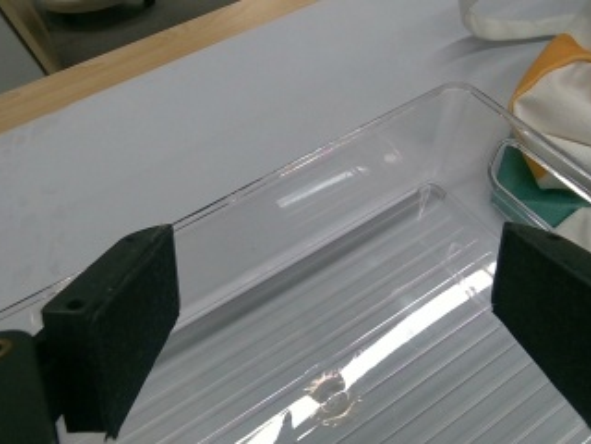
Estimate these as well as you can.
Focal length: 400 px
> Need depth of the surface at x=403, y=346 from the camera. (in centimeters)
20.2
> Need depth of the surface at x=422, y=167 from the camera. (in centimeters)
26.5
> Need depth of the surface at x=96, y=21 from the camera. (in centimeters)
163.7
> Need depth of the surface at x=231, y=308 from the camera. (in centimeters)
22.3
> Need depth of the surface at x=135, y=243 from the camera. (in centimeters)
9.0
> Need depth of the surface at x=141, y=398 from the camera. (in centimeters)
20.0
